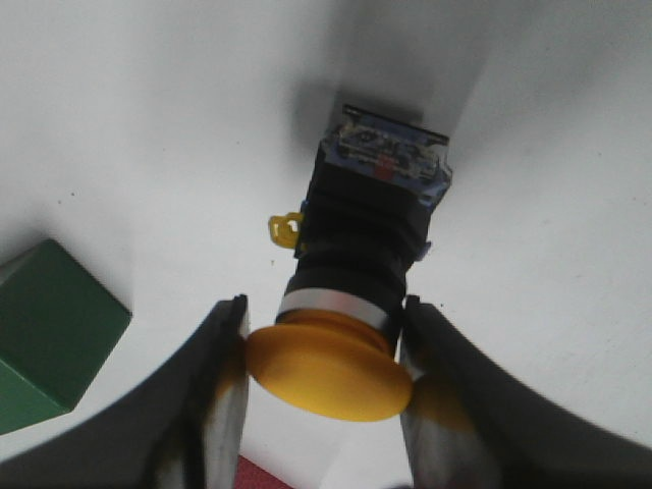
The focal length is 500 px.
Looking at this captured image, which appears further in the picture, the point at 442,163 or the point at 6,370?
the point at 6,370

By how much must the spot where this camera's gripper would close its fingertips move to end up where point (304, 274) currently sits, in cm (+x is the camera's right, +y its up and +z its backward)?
(-0.4, 2.2, 0.9)

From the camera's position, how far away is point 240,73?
139mm

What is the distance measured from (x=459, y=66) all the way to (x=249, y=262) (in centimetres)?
9.6

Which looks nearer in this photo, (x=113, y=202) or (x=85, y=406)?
(x=113, y=202)

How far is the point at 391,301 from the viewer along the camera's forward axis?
0.106m

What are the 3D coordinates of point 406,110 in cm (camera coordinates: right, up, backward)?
(2.2, 3.1, -13.8)

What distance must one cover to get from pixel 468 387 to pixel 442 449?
20 millimetres

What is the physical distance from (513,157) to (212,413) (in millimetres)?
104

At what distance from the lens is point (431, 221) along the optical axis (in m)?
0.158

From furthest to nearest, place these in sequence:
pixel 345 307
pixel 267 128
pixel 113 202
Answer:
pixel 113 202
pixel 267 128
pixel 345 307

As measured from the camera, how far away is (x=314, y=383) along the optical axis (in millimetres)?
95

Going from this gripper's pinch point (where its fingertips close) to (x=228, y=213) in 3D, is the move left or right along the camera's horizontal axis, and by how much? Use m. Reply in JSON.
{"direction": "left", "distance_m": 0.032}

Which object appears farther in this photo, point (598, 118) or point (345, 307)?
point (598, 118)

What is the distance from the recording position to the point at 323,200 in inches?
4.55

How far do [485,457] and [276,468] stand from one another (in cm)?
22.7

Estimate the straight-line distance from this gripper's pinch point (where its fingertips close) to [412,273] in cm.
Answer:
6.5

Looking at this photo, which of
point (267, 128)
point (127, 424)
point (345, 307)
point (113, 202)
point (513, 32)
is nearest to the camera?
point (127, 424)

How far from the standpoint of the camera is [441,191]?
11.9cm

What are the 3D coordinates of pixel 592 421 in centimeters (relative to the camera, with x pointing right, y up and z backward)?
(10.3, -7.7, -19.7)

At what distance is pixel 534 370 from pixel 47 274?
0.185 m

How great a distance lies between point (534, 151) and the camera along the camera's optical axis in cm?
13.9

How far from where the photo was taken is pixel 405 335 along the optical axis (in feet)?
0.359

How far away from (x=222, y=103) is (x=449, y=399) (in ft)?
0.335

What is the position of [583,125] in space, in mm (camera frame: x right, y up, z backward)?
(67, 26, -133)

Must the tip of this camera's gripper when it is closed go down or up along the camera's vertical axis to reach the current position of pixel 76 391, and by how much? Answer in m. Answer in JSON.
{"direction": "down", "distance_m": 0.027}

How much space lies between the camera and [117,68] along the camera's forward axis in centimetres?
14.4
